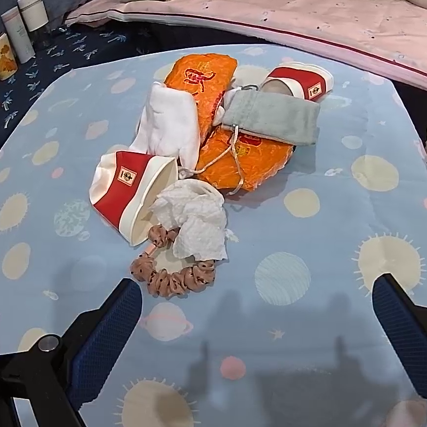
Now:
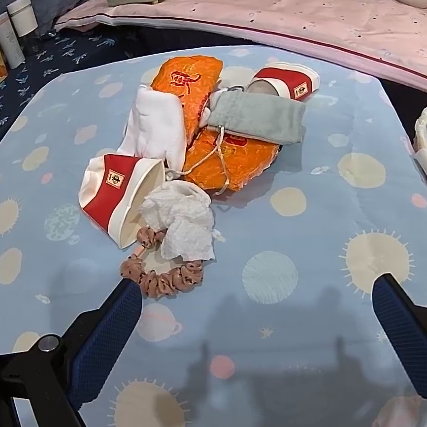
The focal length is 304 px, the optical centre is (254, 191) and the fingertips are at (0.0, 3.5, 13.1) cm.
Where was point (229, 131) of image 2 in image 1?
[244, 131]
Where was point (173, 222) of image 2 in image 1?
[186, 221]
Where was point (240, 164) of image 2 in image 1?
[254, 164]
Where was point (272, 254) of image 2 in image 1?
[285, 255]
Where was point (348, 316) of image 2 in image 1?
[358, 319]
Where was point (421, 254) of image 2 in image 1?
out of view
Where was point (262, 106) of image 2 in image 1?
[277, 106]
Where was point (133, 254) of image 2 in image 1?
[144, 253]
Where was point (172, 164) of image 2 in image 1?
[185, 163]
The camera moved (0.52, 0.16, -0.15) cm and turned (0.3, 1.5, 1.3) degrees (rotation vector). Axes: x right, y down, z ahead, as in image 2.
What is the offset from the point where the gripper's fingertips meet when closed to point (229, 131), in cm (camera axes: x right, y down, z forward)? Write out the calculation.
Same point in image 1: (244, 131)
Lens distortion: small
With the camera's turn undone = (244, 131) rotated by (-0.3, -1.5, -1.3) degrees = (235, 133)
Parallax in x = 235 - 229 = 6 px, too small to triangulate
Depth ~ 29.1 cm
Right of the camera ~ -2.5 cm
Down from the camera ~ -5.9 cm
Offset = (right, down, depth) - fingertips = (-2.5, -5.9, 29.1) - (0.0, 3.5, 13.1) = (-2.5, -9.4, 16.0) cm
Between the fingers? no
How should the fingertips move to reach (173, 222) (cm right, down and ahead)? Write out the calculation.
Same point in image 1: (186, 221)
Lens distortion: small
With the camera's turn undone = (186, 221) rotated by (-0.3, -1.5, -1.3) degrees = (178, 224)
Parallax in x = 178 - 173 = 5 px, too small to triangulate
Depth ~ 24.1 cm
Right of the camera ~ -6.6 cm
Down from the camera ~ 2.5 cm
Offset = (right, down, depth) - fingertips = (-6.6, 2.5, 24.1) - (0.0, 3.5, 13.1) = (-6.6, -1.0, 11.0) cm
Between the fingers? no
